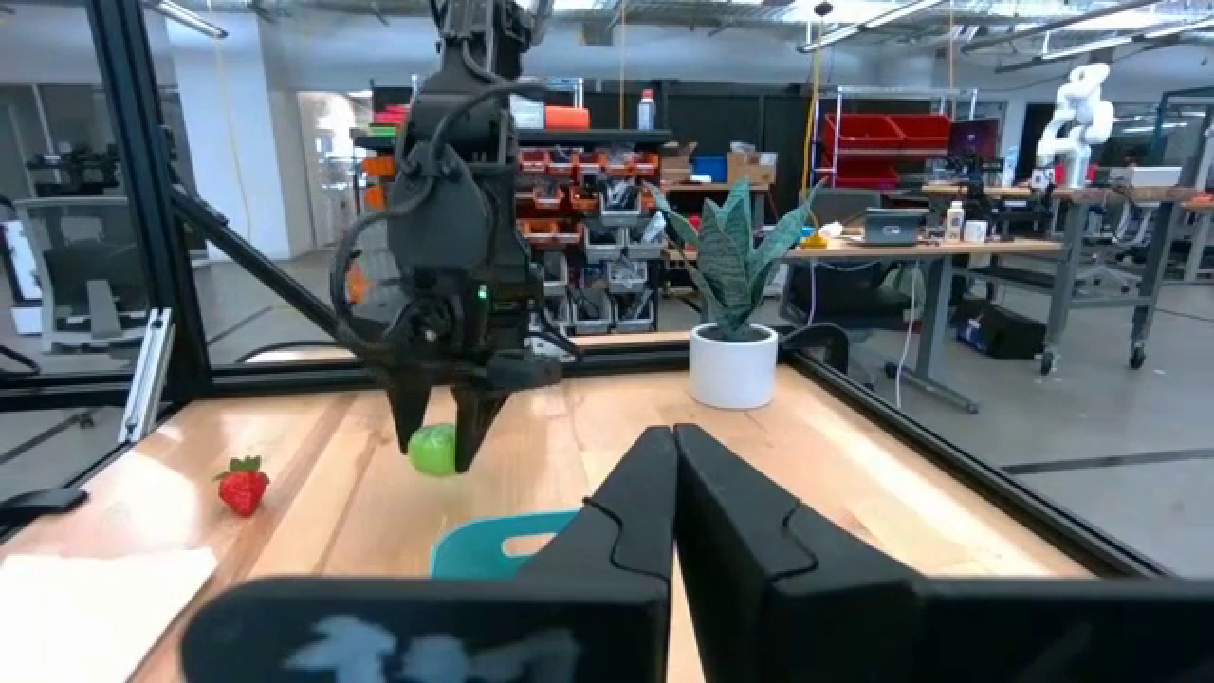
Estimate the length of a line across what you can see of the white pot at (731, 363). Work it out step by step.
Actual size ~ 9.0 cm
Edges: (691, 367), (774, 367)
Size in pixels = 774 - 691 = 83 px
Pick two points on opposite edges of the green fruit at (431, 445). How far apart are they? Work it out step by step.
Actual size ~ 3.9 cm
Edges: (431, 425), (431, 475)
Size in pixels = 475 - 425 = 50 px
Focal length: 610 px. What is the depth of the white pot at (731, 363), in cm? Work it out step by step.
Distance from the camera = focal length * actual size / size in pixels = 610 * 9.0 / 83 = 66.1 cm
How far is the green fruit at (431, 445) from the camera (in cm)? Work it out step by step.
Distance from the camera = focal length * actual size / size in pixels = 610 * 3.9 / 50 = 47.6 cm
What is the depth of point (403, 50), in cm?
485.4
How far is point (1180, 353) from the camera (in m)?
3.646
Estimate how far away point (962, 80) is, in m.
4.875
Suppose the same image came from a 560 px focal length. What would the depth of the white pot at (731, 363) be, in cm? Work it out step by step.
Distance from the camera = focal length * actual size / size in pixels = 560 * 9.0 / 83 = 60.7 cm
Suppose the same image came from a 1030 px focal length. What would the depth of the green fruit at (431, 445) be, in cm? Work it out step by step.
Distance from the camera = focal length * actual size / size in pixels = 1030 * 3.9 / 50 = 80.3 cm
